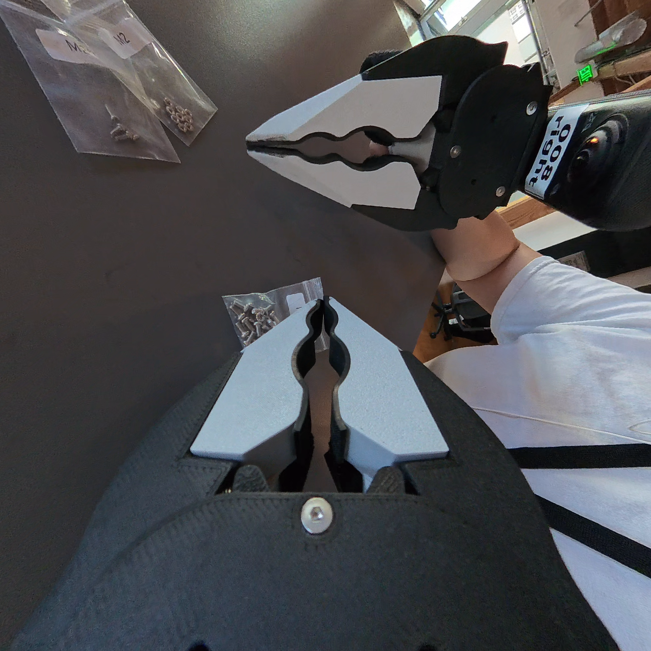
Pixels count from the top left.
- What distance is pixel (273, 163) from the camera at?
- 14.9 cm
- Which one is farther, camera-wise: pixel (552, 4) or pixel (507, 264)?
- pixel (552, 4)
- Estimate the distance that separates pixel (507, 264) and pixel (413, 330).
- 18.5 cm
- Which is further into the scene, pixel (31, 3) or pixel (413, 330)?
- pixel (413, 330)
